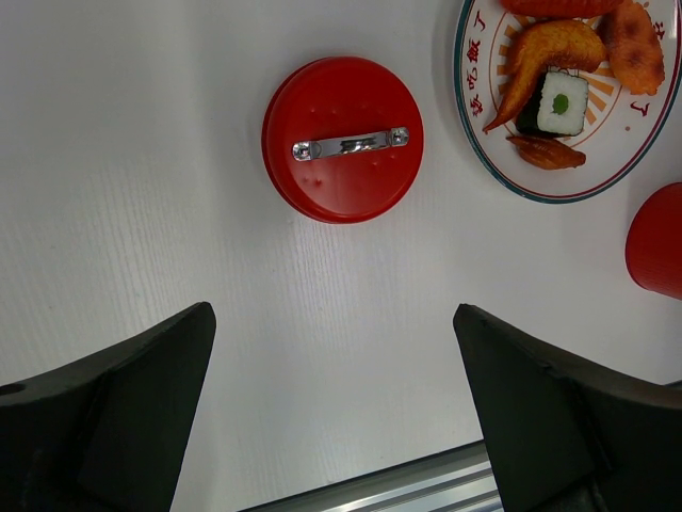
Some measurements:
Swinging the camera to the right, is the plate at column 623, row 123 lost from view later or earlier than the middle of the current shot? -> later
Which half of the photo would you search to find the part of the plate at column 623, row 123, left or right? -> right
